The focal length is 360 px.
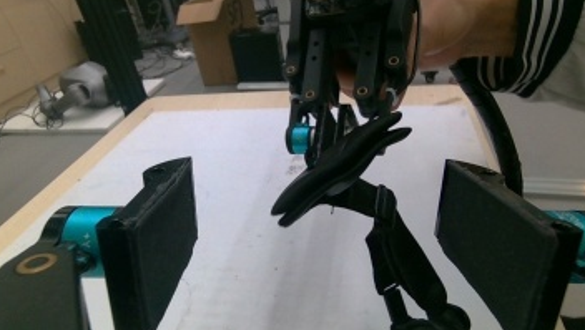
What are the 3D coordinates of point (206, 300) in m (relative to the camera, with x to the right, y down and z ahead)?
(-0.071, 0.113, 0.298)

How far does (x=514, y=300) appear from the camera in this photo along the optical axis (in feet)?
0.239

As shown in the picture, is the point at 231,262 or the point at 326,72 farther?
the point at 231,262

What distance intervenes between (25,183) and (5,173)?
0.722ft

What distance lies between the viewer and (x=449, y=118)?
49.2 centimetres

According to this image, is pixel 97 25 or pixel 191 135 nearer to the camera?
pixel 191 135

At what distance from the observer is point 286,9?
192.3 centimetres

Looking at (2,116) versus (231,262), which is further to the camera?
(2,116)

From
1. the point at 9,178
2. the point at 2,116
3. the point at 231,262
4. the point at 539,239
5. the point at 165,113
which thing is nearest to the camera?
the point at 539,239

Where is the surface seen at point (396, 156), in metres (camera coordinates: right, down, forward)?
(0.124, -0.010, 0.435)

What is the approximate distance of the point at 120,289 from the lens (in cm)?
7.0

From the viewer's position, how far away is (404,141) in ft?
1.505

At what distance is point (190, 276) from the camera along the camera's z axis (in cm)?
32.1

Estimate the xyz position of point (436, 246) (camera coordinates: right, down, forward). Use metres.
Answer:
(0.125, 0.071, 0.318)

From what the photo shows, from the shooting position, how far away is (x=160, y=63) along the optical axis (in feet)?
9.676

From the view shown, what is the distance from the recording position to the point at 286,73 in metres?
0.212

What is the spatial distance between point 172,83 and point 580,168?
7.648ft

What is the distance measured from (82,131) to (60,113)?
30.9 centimetres

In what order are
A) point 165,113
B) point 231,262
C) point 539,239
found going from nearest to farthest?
point 539,239 → point 231,262 → point 165,113

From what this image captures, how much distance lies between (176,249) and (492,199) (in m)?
0.073

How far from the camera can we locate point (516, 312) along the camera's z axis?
0.072 meters

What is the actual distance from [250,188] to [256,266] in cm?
11.4

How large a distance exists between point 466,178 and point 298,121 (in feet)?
0.407
